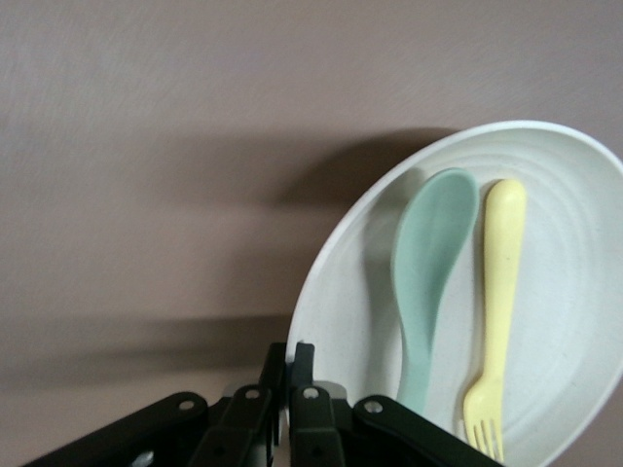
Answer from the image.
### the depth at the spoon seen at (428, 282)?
around 6.5 inches

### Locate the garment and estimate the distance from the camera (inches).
no garment in view

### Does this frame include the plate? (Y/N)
Y

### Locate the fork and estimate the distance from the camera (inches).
(495, 312), 7.4 inches

